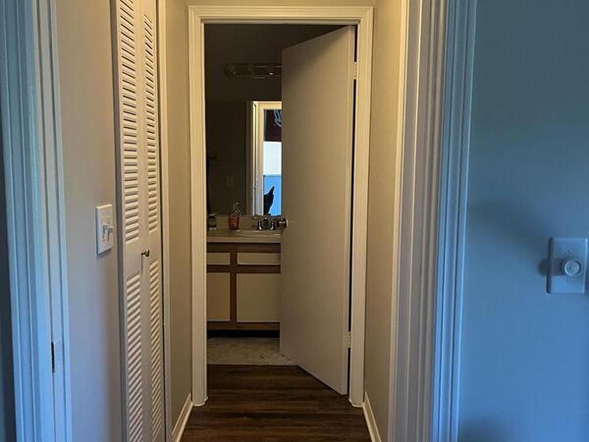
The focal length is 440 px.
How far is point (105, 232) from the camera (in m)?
1.188
